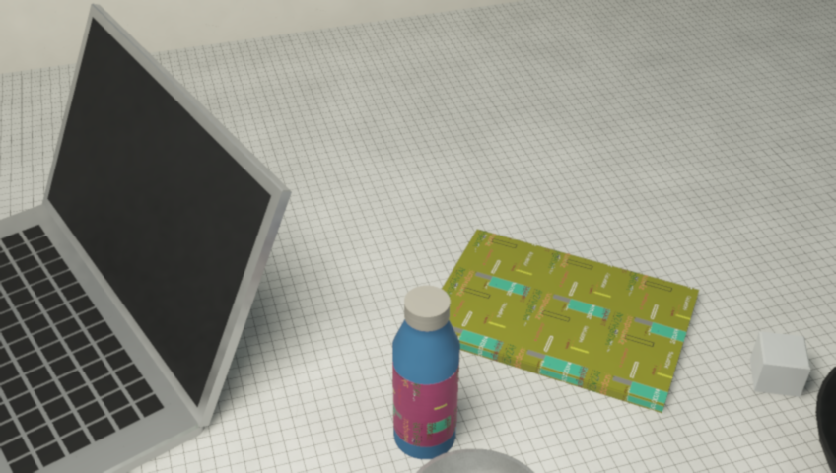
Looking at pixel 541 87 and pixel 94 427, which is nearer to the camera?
pixel 94 427

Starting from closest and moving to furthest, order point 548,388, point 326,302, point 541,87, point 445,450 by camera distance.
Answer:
point 445,450 < point 548,388 < point 326,302 < point 541,87

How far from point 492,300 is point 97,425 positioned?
0.328 metres

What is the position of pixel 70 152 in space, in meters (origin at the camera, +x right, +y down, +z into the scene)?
(-0.309, -0.075, 0.876)

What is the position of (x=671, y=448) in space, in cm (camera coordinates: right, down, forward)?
(18.7, 15.6, 72.5)

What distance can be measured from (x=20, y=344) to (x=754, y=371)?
57.9 centimetres

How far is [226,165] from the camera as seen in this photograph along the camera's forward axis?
695 millimetres

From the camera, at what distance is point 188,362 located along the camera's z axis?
28.86 inches

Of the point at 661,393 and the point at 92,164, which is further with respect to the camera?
the point at 92,164

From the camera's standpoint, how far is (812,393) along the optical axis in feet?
2.513

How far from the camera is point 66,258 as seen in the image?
2.829 feet

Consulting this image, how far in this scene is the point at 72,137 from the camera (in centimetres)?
87.3

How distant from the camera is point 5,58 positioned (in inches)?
43.69

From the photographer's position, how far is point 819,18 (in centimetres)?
123.3

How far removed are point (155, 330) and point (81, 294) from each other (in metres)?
0.100

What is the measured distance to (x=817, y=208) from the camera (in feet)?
3.091

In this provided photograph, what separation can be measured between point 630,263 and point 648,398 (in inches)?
6.49

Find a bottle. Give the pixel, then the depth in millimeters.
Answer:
(425,375), 657 millimeters
